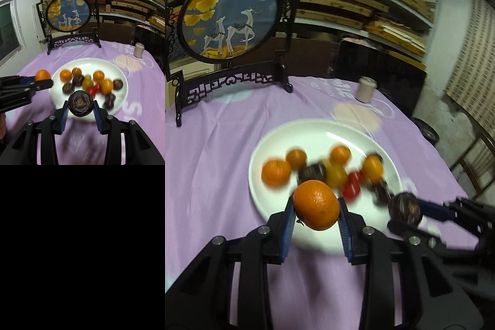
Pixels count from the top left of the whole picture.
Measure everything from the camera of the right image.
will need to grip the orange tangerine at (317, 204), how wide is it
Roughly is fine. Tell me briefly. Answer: In reality, the orange tangerine at (317, 204) is 3 cm wide.
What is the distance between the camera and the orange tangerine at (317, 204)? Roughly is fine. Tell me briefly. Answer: The orange tangerine at (317, 204) is at a depth of 10 cm.
